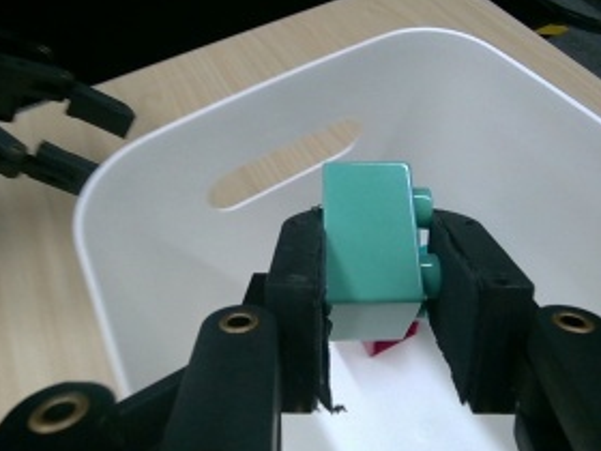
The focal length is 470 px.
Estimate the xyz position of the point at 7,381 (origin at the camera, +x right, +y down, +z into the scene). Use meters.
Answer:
(-0.171, 0.091, 0.287)

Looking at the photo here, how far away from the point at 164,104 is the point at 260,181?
0.415ft

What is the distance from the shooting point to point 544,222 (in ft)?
0.700

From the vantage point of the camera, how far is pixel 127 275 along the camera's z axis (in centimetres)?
17.7

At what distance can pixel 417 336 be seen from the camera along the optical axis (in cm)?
27.3

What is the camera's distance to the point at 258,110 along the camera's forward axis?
0.196 meters

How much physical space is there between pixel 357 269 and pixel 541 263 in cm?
17.4

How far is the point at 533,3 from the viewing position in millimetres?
1354

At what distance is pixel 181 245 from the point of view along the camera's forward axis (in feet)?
0.730

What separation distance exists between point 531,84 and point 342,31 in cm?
30.5

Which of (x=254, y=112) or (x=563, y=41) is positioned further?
(x=563, y=41)

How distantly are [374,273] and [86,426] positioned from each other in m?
0.055

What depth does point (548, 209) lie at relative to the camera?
8.15 inches

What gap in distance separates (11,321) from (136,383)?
0.733 ft

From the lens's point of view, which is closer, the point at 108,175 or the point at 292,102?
the point at 108,175

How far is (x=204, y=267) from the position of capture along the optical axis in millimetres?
241

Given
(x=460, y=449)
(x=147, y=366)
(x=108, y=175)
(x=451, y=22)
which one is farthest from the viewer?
(x=451, y=22)

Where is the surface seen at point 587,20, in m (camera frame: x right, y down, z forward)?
(0.874, -0.626, 1.337)

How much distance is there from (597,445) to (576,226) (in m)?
0.176

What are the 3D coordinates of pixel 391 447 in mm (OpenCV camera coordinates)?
(48, 116, 243)

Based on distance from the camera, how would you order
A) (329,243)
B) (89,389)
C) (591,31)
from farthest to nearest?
1. (591,31)
2. (329,243)
3. (89,389)

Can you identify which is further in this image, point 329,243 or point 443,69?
point 443,69

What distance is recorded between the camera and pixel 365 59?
204 millimetres
